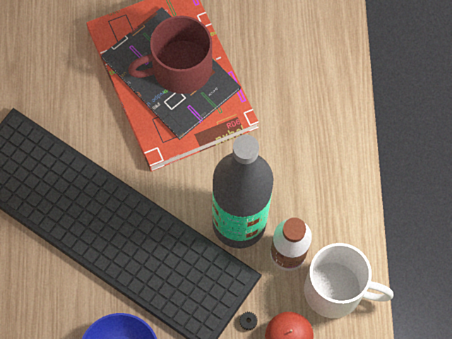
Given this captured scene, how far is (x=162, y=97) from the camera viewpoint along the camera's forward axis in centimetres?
155.3

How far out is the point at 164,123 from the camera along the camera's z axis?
5.085 feet

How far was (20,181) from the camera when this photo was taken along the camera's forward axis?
5.009 feet

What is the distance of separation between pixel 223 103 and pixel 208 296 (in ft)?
0.93

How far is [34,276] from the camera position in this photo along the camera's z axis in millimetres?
1496

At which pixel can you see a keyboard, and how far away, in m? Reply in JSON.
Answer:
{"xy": [119, 232], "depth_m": 1.504}

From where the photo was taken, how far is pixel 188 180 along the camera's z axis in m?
1.55

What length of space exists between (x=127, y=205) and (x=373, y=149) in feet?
1.19

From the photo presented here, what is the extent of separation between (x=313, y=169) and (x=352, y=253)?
0.547 ft

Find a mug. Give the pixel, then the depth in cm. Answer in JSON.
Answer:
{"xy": [340, 281], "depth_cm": 149.5}

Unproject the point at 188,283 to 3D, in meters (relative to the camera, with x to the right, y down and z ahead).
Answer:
(-0.051, 0.156, 1.478)

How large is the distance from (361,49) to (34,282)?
0.59 meters

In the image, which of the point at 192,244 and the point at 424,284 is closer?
the point at 192,244

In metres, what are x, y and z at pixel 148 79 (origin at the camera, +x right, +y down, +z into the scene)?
(-0.111, -0.130, 1.562)

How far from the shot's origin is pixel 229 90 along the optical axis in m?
1.56

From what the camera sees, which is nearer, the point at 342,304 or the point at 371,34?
the point at 342,304

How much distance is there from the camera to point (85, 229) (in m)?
1.50

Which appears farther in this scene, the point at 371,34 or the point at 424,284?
the point at 371,34

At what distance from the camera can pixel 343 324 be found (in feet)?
4.85
